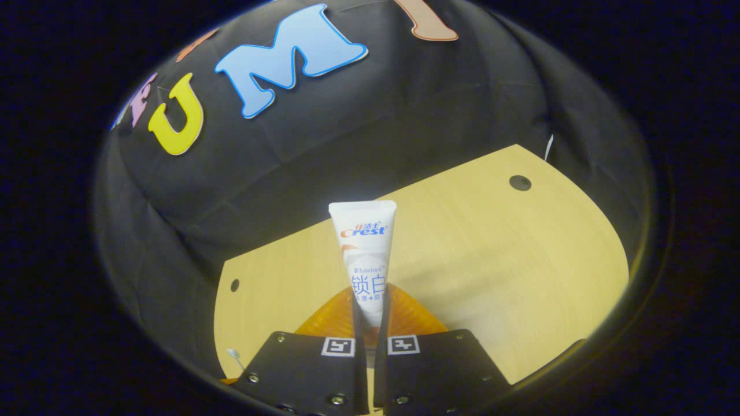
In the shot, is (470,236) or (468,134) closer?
(470,236)

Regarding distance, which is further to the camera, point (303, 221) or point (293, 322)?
point (303, 221)

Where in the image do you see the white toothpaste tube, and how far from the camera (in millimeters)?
(365, 254), 106 millimeters

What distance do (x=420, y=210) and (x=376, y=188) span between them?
15.7 centimetres

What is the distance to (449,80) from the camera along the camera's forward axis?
0.32 m

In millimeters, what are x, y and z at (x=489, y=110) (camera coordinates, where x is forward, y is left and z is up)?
(384, -350, 343)

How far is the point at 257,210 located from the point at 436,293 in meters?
0.56

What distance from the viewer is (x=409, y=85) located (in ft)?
1.08

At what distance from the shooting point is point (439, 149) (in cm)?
45.0

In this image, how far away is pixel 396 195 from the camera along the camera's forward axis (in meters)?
0.46

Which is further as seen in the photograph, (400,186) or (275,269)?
(400,186)

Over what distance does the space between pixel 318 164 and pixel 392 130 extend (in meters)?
0.21

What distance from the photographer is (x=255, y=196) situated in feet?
1.59

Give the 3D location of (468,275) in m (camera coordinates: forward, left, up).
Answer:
(0.251, -0.156, -0.114)

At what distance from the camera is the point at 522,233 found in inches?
9.94

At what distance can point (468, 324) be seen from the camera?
0.20 meters

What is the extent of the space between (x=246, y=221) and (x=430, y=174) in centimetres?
62.5

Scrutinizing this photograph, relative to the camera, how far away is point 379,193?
20.04 inches
